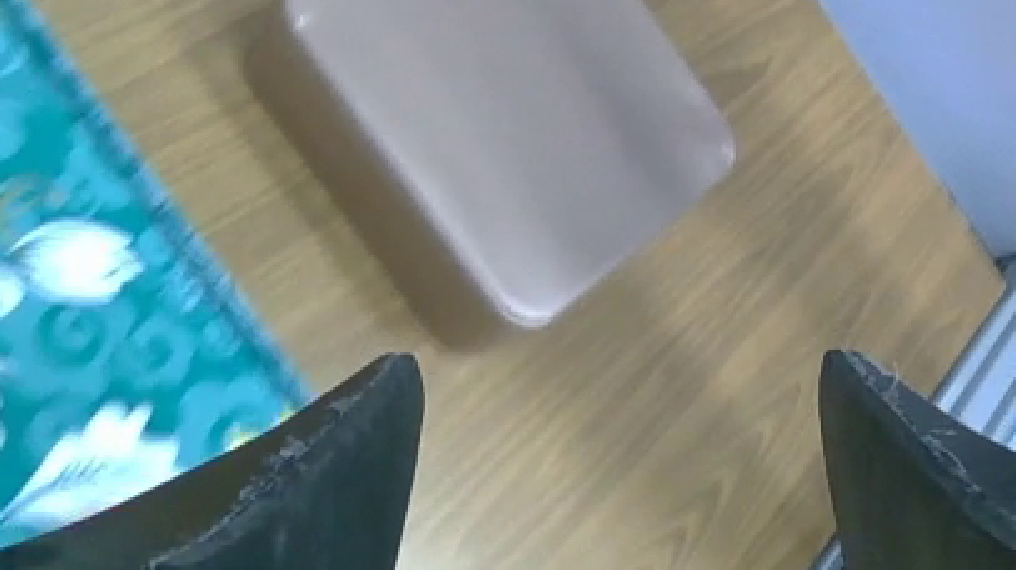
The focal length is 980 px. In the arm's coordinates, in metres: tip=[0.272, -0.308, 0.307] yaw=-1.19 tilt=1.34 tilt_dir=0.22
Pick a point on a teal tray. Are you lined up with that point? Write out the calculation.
Teal tray: at (38, 346)
Going straight down, the gripper lands at: (211, 563)
Error right in the picture ≈ -0.075 m
Error up in the picture ≈ 0.073 m
Picture right, in the arm's axes = (cos(yaw), sin(yaw)) = (cos(-1.19), sin(-1.19)) = (0.372, -0.928)
Picture up, in the arm's axes = (-sin(yaw), cos(yaw)) = (0.928, 0.372)
Move = error right * picture right + error up * picture up = -0.075 * (0.372, -0.928) + 0.073 * (0.928, 0.372) = (0.040, 0.097) m
Goal = tip + move = (0.272, -0.308) + (0.040, 0.097) = (0.312, -0.211) m
Length of the move = sqrt(0.040^2 + 0.097^2) = 0.105 m
Lined up (within 0.02 m)? 0.105 >= 0.02, so no
